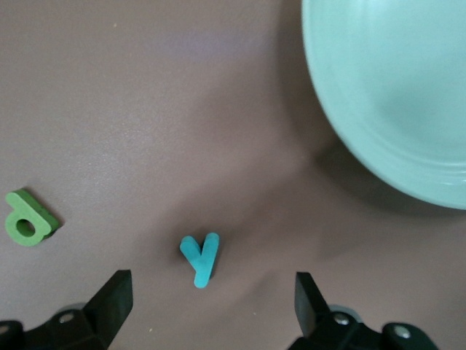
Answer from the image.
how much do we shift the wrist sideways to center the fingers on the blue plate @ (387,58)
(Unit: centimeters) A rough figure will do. About 9cm right.
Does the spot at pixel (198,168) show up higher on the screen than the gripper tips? Yes.
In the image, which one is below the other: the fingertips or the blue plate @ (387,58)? The fingertips appear below the blue plate @ (387,58) in the image.
